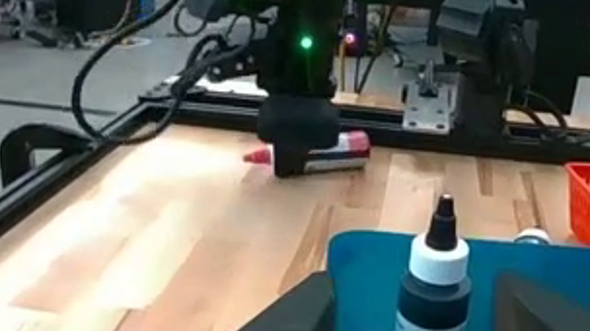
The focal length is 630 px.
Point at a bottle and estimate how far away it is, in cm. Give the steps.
Pixel: (433, 300)
Edges: (397, 303), (469, 312)
Span in pixels = sqrt((469 - 397)^2 + (312 - 303)^2) = 73 px
Physical span: about 3.5 cm
Distance = focal length * physical span / span in pixels = 630 * 3.5 / 73 = 30.2 cm
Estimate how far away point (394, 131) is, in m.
0.67
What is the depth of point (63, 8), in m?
3.96
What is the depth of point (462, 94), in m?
0.66
